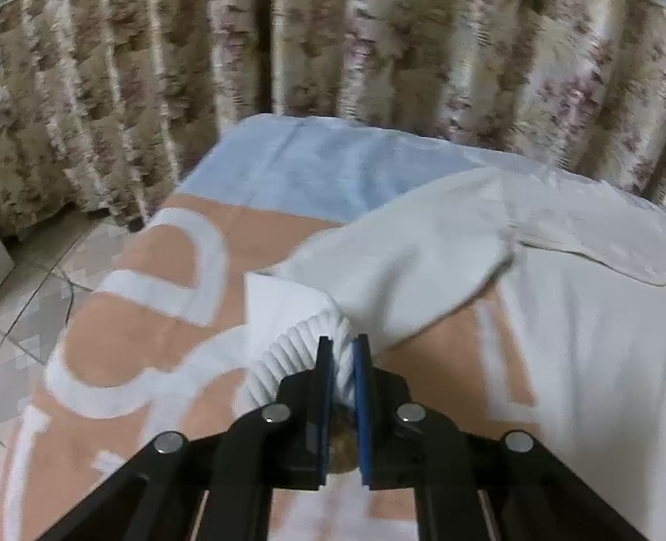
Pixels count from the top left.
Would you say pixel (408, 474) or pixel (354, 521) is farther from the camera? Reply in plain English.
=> Of pixel (408, 474) and pixel (354, 521), the more remote from the camera is pixel (354, 521).
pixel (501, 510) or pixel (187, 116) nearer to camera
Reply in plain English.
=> Of the two, pixel (501, 510) and pixel (187, 116), the one nearest the camera is pixel (501, 510).
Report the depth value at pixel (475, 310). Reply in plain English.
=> From where the picture was taken, pixel (475, 310) is about 27.2 cm away.
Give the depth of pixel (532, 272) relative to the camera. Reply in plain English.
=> Measured from the camera, pixel (532, 272) is 29.8 cm away.
